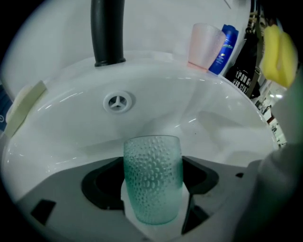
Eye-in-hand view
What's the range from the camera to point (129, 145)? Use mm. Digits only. 94
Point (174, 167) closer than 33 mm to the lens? No.
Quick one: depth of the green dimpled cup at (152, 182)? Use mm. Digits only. 66
